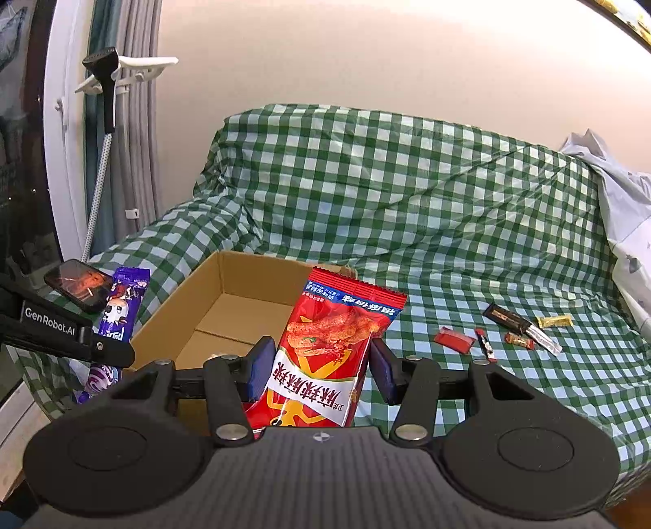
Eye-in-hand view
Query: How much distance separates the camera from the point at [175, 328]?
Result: approx. 17.5 inches
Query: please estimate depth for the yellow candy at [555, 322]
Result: approx. 23.5 inches
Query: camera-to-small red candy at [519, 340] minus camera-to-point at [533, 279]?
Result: approx. -7.6 inches
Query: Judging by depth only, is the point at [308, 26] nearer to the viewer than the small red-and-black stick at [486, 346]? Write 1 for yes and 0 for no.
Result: 0
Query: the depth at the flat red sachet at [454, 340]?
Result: approx. 22.5 inches
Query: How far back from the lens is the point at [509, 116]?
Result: approx. 30.1 inches
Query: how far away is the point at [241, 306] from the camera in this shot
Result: approx. 23.3 inches
